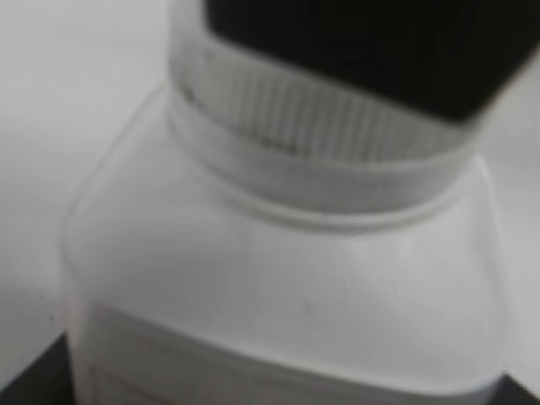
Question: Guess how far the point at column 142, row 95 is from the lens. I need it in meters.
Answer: 0.199 meters.

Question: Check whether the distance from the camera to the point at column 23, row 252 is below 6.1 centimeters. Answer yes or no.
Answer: No.

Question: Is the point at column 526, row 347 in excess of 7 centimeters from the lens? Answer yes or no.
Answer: Yes.

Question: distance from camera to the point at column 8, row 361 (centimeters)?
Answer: 13.3 centimeters.

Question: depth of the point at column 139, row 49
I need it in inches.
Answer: 8.6 inches.

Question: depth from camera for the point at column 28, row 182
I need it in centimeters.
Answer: 16.8 centimeters.

